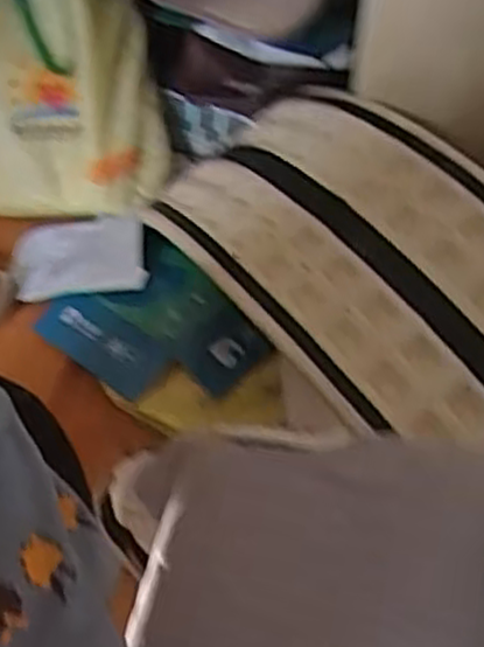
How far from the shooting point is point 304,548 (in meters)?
0.450

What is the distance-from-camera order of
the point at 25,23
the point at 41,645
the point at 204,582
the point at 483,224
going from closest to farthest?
the point at 41,645 < the point at 204,582 < the point at 483,224 < the point at 25,23

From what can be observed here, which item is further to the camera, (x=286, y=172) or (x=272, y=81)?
(x=272, y=81)

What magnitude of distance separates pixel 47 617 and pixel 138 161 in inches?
41.99

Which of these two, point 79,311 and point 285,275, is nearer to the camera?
point 285,275

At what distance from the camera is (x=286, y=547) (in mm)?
451

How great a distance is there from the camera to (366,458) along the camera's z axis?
50.7 centimetres

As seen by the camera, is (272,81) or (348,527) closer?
(348,527)

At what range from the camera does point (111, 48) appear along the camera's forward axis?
4.233 feet

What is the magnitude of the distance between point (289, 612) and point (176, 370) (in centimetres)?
61.3

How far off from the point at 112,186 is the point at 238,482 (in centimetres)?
90.8

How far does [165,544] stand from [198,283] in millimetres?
652

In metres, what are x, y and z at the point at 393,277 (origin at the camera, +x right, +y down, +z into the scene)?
(0.150, -0.045, 0.871)

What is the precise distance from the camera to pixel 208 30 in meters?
1.264

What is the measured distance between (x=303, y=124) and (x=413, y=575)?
2.457 ft

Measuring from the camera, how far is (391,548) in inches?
17.67

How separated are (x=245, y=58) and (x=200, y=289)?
43.0 centimetres

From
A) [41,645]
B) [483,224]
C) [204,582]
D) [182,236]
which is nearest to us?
[41,645]

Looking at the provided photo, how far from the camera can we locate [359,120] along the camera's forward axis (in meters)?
1.008

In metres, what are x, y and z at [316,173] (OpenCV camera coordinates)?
(0.085, -0.171, 1.014)

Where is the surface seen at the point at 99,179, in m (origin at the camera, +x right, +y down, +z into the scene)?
(-0.217, -0.219, 1.329)

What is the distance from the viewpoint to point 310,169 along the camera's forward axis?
3.382ft

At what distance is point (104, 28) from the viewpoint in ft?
4.178
